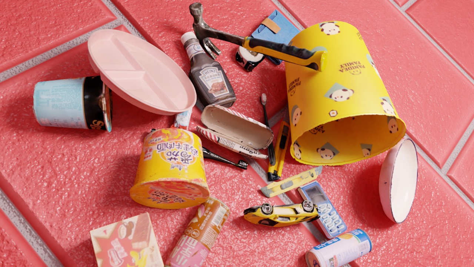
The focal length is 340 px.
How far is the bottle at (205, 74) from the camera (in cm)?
76.9
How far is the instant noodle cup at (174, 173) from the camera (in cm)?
61.7
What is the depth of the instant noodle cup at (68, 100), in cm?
62.1
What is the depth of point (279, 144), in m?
0.77
